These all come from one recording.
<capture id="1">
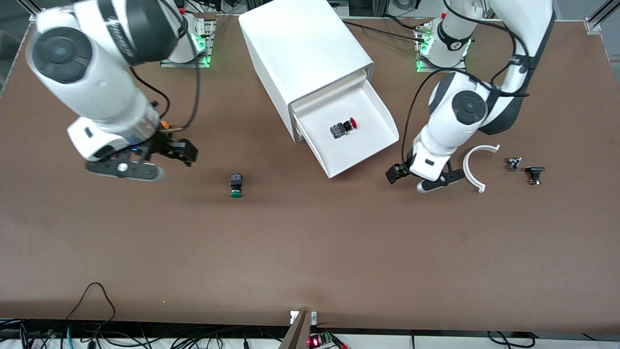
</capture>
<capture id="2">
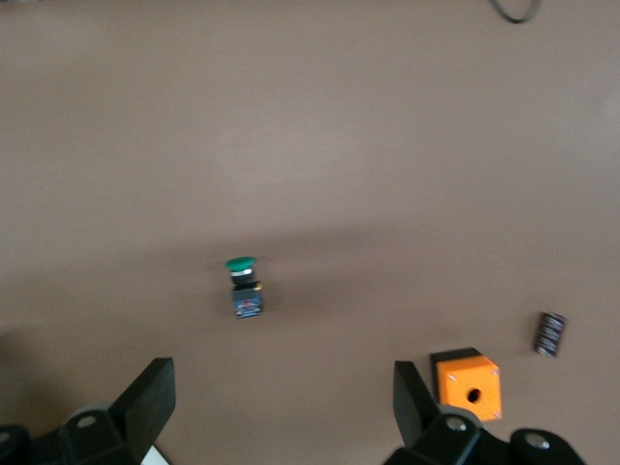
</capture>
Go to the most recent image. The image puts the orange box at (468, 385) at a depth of 0.508 m.
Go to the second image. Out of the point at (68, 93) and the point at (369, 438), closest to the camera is the point at (68, 93).
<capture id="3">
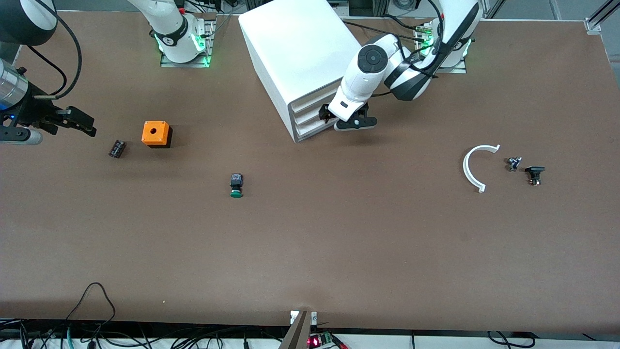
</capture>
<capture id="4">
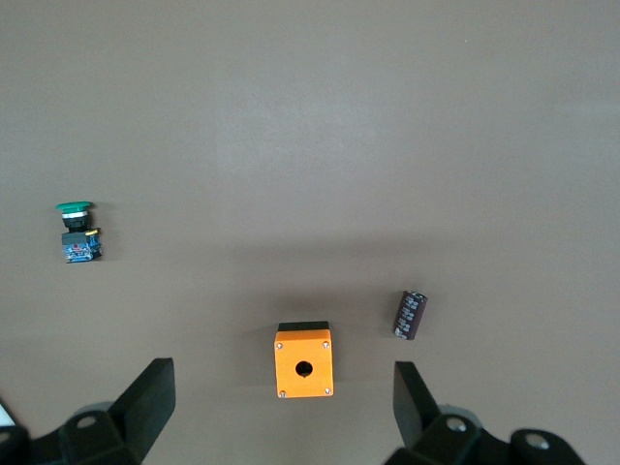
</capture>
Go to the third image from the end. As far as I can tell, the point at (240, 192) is 0.515 m from the camera.
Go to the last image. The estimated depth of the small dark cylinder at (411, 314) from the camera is 0.505 m.
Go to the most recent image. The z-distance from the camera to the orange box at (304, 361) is 0.486 m.
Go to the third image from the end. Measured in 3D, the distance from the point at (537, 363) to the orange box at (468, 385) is 0.157 m.
